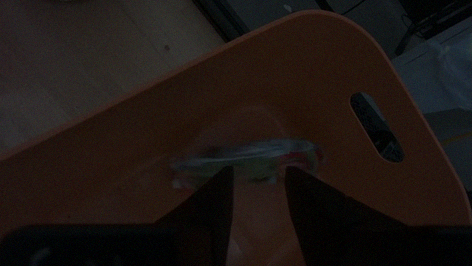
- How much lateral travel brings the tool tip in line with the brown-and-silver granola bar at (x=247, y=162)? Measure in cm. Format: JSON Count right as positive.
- {"right_cm": -0.2}
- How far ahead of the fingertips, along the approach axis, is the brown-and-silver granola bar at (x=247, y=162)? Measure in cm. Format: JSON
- {"result_cm": 9.3}
